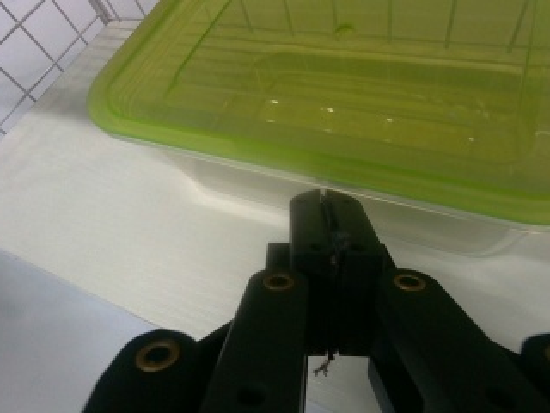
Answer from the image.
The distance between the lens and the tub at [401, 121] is 15.4 centimetres.
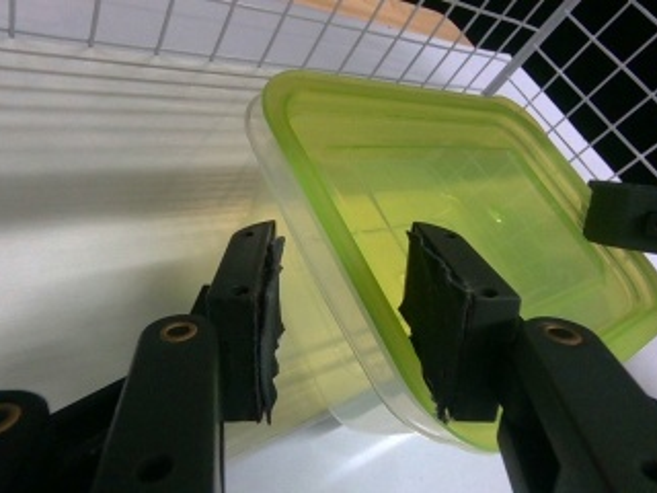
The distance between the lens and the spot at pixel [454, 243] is 9.5 centimetres.
